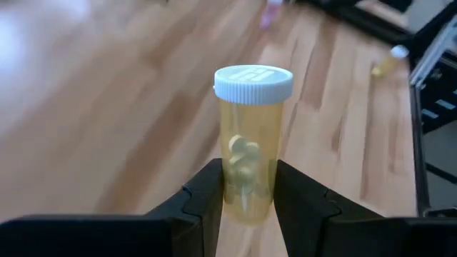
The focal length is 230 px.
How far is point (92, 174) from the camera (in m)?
0.263
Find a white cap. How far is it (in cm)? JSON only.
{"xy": [248, 84], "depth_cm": 7.4}
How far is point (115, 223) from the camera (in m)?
0.034
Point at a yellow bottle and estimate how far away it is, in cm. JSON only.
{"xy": [383, 68], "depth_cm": 46.7}
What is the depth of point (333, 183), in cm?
33.0
